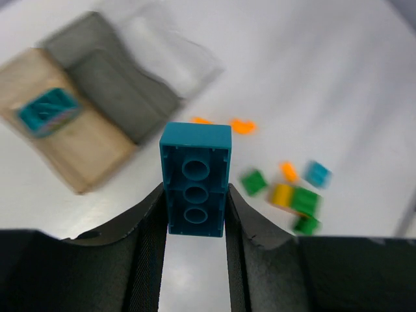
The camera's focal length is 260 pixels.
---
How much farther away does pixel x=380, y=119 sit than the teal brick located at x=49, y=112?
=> 197 millimeters
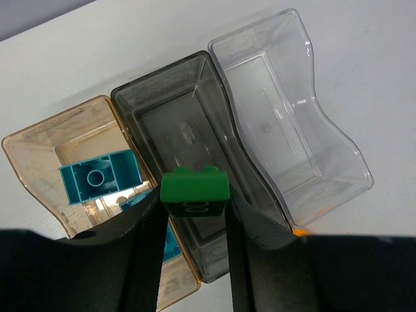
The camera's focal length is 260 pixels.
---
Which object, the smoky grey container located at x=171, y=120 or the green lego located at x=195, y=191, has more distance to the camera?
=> The smoky grey container
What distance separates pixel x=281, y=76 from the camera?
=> 266 millimeters
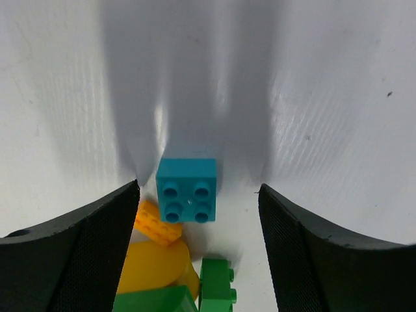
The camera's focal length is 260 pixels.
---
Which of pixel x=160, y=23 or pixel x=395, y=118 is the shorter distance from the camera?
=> Pixel x=160, y=23
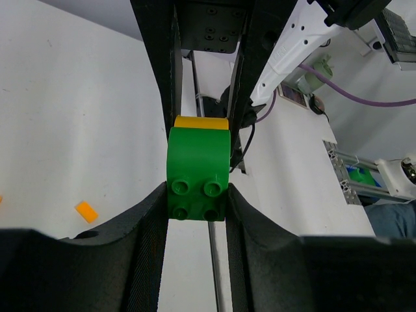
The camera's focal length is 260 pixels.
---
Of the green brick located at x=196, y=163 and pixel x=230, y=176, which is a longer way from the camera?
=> Pixel x=230, y=176
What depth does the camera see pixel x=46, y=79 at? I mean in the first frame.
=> 320 millimeters
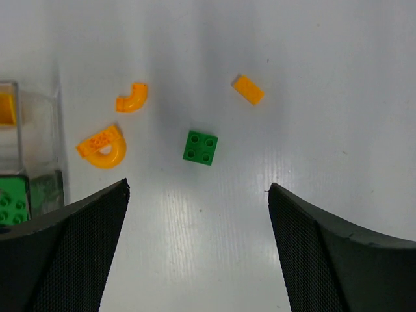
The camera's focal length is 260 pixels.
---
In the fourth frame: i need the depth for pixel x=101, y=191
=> 422 millimeters
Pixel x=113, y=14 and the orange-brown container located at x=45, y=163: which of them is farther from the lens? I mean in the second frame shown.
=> Pixel x=113, y=14
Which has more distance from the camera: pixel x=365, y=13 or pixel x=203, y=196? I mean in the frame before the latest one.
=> Pixel x=365, y=13
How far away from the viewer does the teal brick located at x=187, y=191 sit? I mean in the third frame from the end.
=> 136 millimeters
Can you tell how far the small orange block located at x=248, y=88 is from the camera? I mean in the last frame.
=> 277 millimeters
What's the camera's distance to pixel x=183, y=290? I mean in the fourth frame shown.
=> 410 millimeters
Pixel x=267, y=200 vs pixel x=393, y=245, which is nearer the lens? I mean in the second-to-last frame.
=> Pixel x=393, y=245
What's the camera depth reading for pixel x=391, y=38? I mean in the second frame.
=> 282 millimeters
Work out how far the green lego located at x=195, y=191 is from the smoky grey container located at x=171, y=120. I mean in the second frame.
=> 145 millimeters
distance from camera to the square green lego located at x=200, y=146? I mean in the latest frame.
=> 268 millimeters
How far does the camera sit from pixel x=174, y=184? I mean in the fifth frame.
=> 289 millimeters
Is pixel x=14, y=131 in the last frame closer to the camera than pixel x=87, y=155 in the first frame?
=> Yep
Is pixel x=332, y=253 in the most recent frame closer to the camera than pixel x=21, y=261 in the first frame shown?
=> Nope
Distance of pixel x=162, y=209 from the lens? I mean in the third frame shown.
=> 141 millimeters
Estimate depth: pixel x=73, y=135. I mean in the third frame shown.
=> 139 millimeters
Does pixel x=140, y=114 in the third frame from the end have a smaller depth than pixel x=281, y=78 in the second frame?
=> Yep
